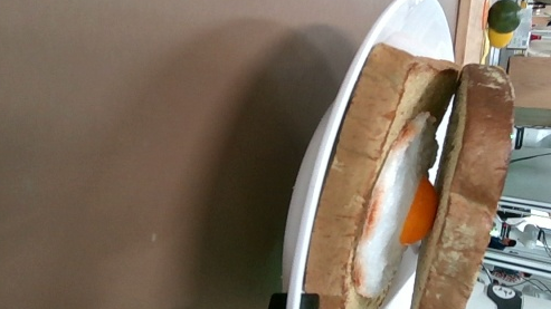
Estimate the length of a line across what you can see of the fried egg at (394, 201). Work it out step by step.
Real span ≈ 8.4 cm
Edge pixels: (363, 296), (424, 112)
Apparent span = √((424 − 363)² + (296 − 112)²) = 194 px
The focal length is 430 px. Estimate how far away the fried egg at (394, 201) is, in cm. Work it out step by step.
Depth = focal length × real span ÷ apparent span = 430 × 8.4 ÷ 194 = 18.6 cm
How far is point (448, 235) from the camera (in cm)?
17.2
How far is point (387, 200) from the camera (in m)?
0.178
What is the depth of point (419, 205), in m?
0.194
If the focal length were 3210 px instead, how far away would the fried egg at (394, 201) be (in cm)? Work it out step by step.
Depth = focal length × real span ÷ apparent span = 3210 × 8.4 ÷ 194 = 139.0 cm
